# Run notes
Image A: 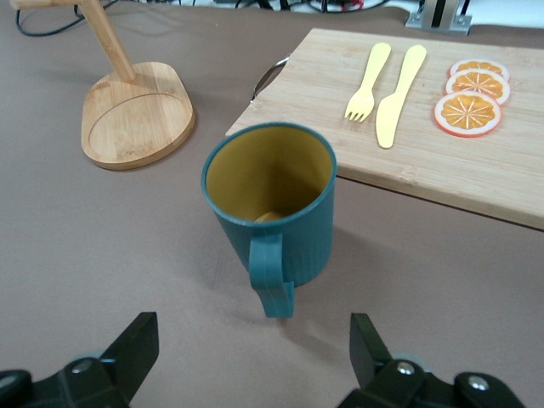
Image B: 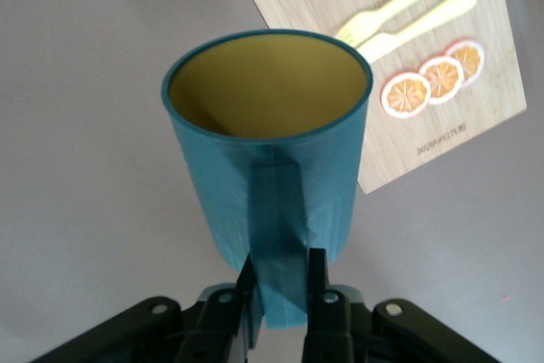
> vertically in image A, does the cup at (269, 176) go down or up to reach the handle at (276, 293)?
down
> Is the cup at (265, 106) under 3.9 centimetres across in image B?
no
